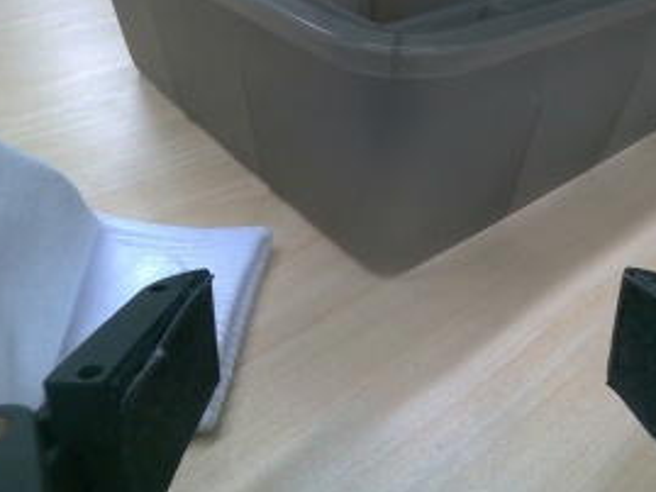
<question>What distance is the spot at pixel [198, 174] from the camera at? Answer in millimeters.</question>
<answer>Estimated at 217 mm.</answer>
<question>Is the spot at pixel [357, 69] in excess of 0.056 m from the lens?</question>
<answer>Yes</answer>
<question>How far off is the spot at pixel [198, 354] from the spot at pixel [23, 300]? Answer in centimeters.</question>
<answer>About 6.0 cm, straight-line.</answer>
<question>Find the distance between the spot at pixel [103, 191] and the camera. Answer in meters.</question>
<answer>0.209 m, roughly.</answer>
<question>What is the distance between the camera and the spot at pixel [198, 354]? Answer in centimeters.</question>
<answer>Around 8.9 cm.</answer>
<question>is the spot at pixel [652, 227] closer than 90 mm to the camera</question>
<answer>No</answer>
